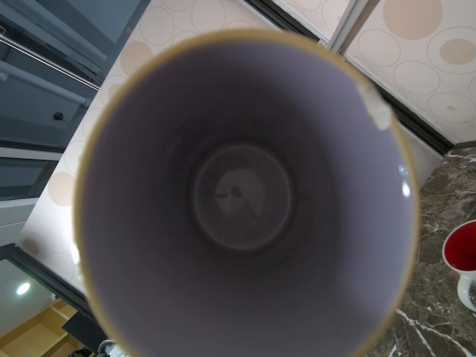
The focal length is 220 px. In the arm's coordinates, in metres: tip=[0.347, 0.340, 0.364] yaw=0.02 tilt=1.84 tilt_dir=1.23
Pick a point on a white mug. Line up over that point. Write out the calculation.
White mug: at (471, 245)
Where the gripper would land: below the picture
Error right in the picture ≈ 0.181 m
Error up in the picture ≈ 0.242 m
Picture right, in the arm's axes = (cos(yaw), sin(yaw)) = (cos(0.02), sin(0.02)) = (1.000, 0.020)
Picture up, in the arm's axes = (-sin(yaw), cos(yaw)) = (-0.020, 1.000)
Move = error right × picture right + error up × picture up = 0.181 × (1.000, 0.020) + 0.242 × (-0.020, 1.000) = (0.176, 0.246) m
Target = tip + move = (0.347, 0.340) + (0.176, 0.246) = (0.523, 0.586) m
Distance to move = √(0.176² + 0.246²) = 0.302 m
Already lined up (within 0.02 m)? 0.302 ≥ 0.02, so no
